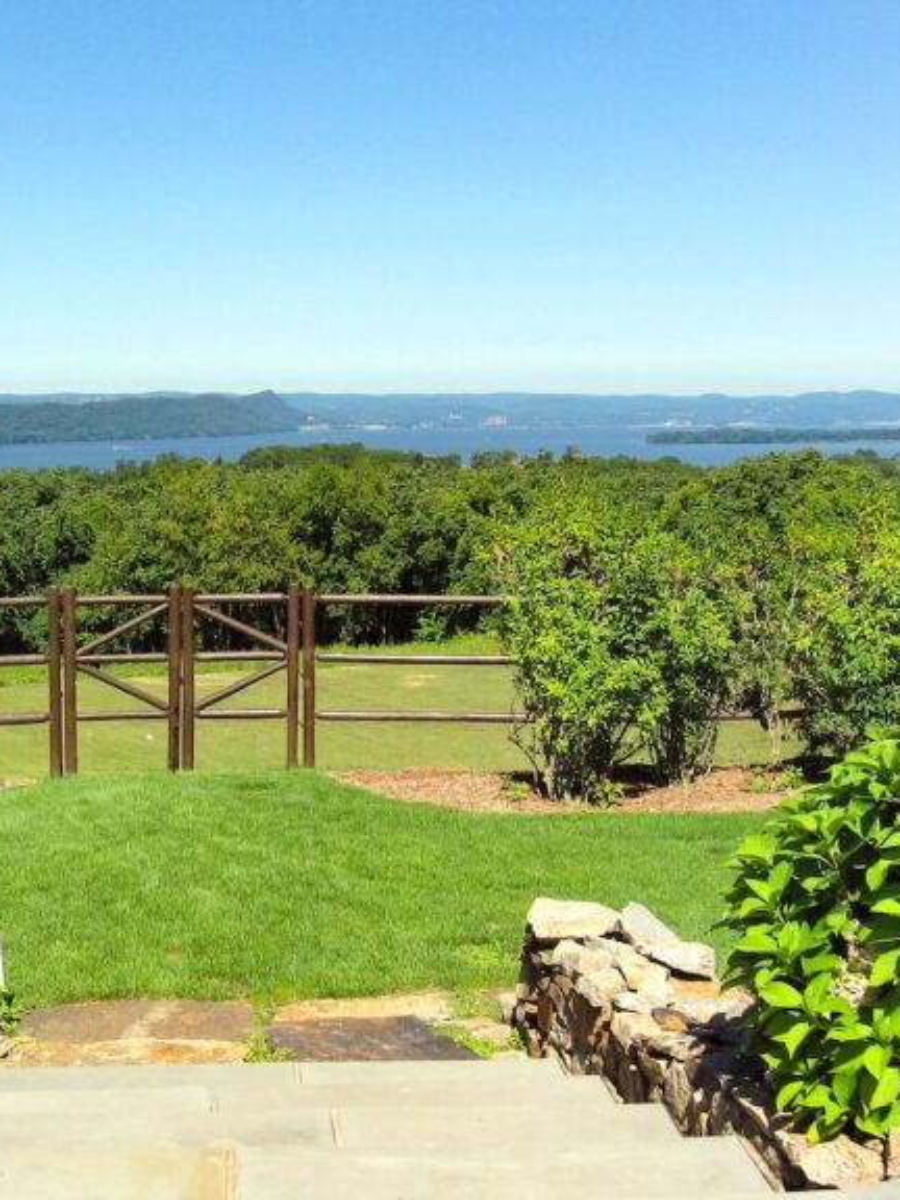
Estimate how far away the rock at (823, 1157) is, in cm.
281.8
